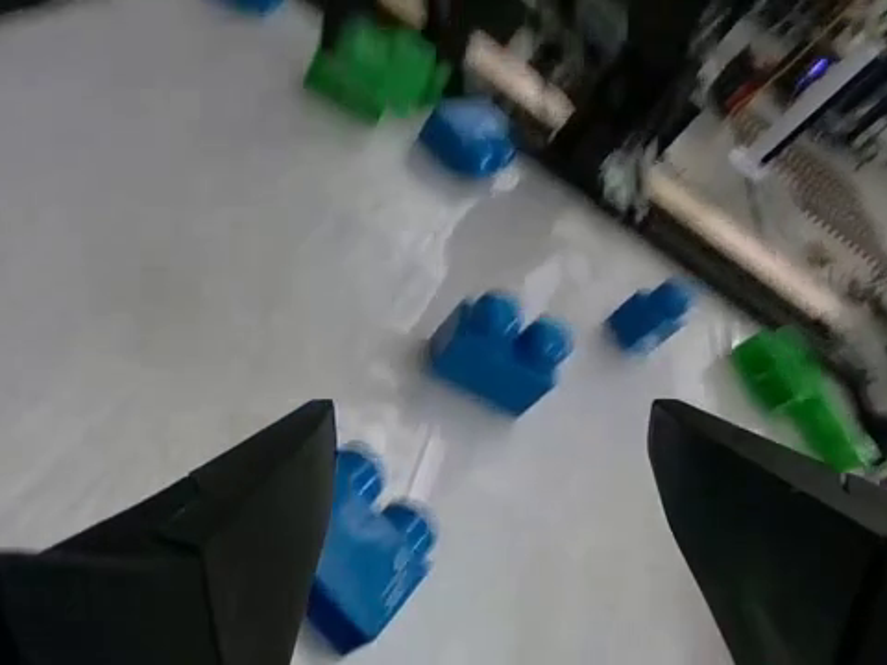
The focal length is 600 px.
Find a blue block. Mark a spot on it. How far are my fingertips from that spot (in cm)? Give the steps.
Where the fingertips would meet: at (490, 432), depth: about 10.9 cm
Blue block: at (496, 361), depth: about 32.0 cm
Forward = object depth - fingertip depth = 32.0 - 10.9 = 21.1 cm
Right of the fingertips: about 2.3 cm
Down from the fingertips: about -0.2 cm
Total distance = sqrt(forward^2 + right^2 + down^2) = sqrt(21.1^2 + 2.3^2 + (-0.2)^2) = 21.2 cm
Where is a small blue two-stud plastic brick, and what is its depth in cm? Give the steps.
Location: (647, 320)
Edge pixels: (617, 344), (684, 288)
Size in the image = sqrt((684 - 617)^2 + (344 - 288)^2) = 87 px
Physical size: about 6.2 cm
Distance = focal length * physical size / size in the image = 600 * 6.2 / 87 = 42.8 cm
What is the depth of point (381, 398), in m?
0.32
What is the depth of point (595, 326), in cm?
45.4
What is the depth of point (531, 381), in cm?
32.7
